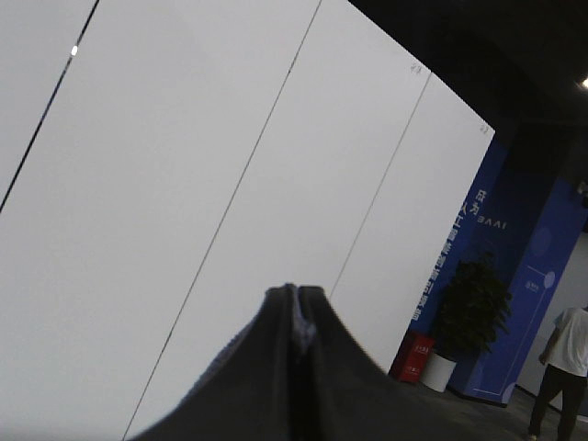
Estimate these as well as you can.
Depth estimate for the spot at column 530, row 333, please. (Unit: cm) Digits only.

593.2

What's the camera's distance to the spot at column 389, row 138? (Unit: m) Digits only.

1.238

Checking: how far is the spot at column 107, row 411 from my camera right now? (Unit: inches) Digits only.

39.7

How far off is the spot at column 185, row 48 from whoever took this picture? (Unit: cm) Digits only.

92.3

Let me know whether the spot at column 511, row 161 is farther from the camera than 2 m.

Yes.

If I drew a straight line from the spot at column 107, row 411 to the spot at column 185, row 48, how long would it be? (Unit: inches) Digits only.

31.5

